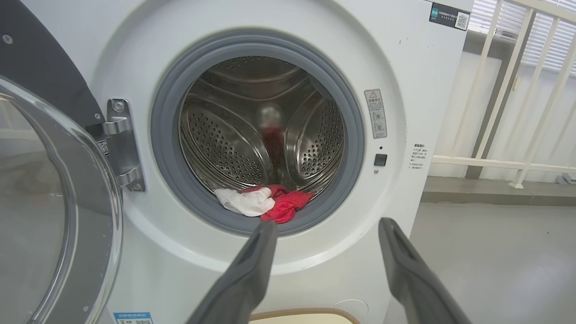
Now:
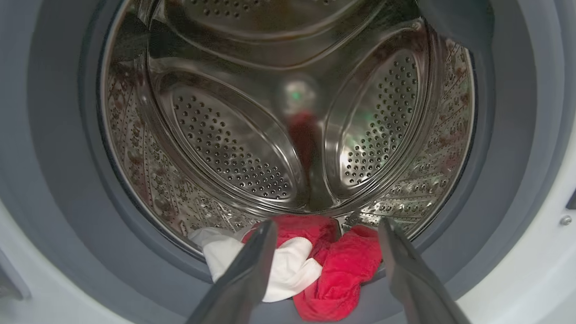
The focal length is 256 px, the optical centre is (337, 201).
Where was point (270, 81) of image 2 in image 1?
[252, 106]
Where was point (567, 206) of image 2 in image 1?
[374, 164]
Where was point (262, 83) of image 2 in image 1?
[246, 108]
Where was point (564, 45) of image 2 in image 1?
[349, 103]
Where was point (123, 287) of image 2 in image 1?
[187, 192]
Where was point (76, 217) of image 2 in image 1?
[173, 159]
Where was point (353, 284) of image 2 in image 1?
[290, 207]
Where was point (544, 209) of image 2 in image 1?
[364, 165]
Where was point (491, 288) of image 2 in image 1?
[352, 205]
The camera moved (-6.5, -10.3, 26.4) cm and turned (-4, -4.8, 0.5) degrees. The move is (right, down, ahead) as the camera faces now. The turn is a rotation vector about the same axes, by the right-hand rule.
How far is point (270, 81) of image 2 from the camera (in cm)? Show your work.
Match in image 1: (252, 106)
Lens distortion: small
Corrected for the turn = (252, 106) rotated by (4, 4.8, -0.5) degrees = (272, 88)
Disparity in y = 88 - 81 = 7 px, too small to triangulate
Estimated depth ≈ 43.8 cm
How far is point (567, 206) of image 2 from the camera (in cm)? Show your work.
Match in image 1: (374, 164)
Lens distortion: too large to triangulate
Estimated depth ≈ 18.2 cm
